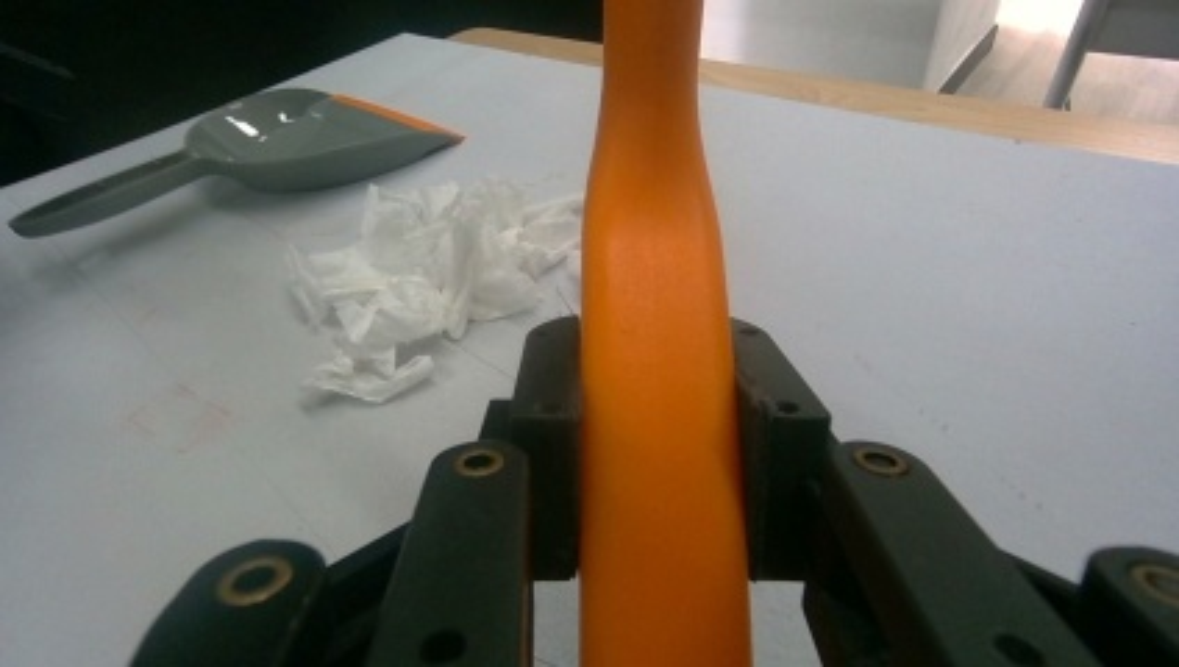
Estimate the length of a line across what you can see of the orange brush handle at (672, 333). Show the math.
Real size ≈ 2.0 cm
Opposite edges: (585, 333), (727, 333)
Size in the image = 727 − 585 = 142 px
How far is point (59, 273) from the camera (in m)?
0.360
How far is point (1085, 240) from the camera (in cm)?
27.8
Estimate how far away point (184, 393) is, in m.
0.270
